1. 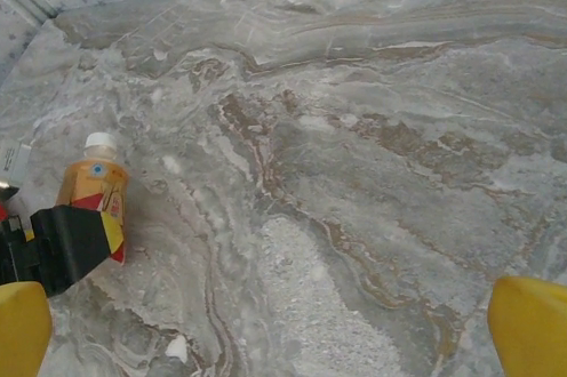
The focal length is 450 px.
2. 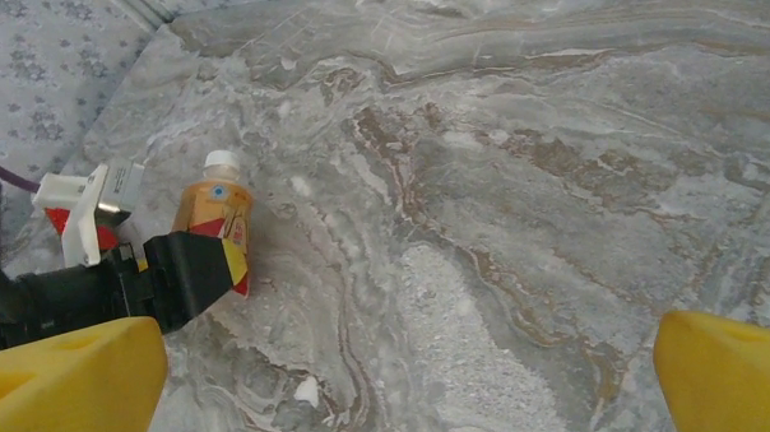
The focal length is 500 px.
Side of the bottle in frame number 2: left.
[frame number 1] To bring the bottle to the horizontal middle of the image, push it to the right.
